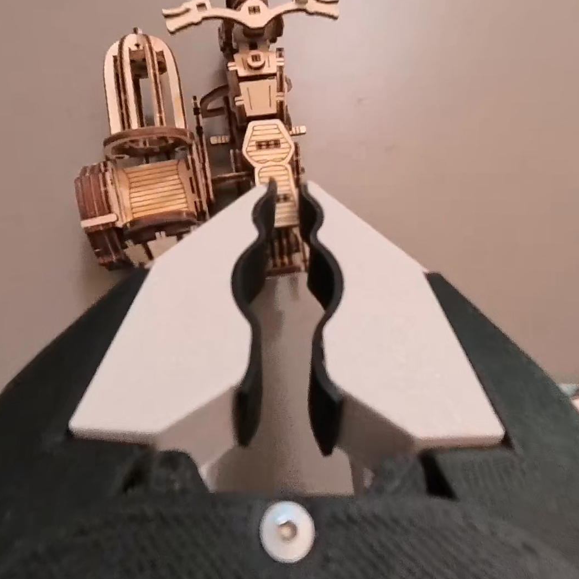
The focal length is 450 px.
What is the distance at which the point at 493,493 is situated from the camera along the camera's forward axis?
2.44 inches

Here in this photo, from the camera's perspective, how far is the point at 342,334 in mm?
82

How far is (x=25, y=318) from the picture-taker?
191 millimetres

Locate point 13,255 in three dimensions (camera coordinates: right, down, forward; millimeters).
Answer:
(-120, -17, 192)

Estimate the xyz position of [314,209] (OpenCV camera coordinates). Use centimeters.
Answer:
(0.7, -2.3, 12.0)

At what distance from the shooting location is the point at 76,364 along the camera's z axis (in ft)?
0.25

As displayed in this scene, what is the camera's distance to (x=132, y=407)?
0.232 feet

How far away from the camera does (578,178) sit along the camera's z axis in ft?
0.71

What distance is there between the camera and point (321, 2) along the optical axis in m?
0.15

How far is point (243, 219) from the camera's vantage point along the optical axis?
10.9 cm

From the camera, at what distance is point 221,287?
0.09m
